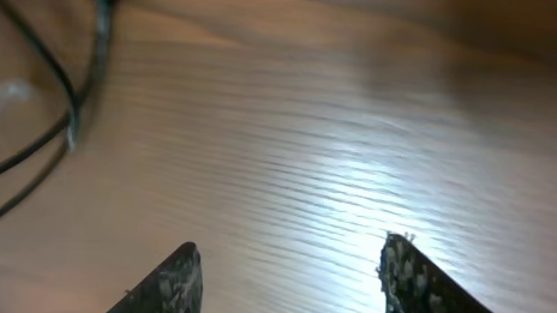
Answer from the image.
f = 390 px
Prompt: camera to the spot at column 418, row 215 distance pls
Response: around 14.4 centimeters

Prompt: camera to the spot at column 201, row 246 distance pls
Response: around 20.3 centimeters

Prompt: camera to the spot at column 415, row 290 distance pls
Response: around 7.4 centimeters

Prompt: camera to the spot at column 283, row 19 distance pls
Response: around 14.4 centimeters

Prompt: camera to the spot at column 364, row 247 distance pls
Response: around 15.9 centimeters

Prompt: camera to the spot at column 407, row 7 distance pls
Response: around 12.3 centimeters

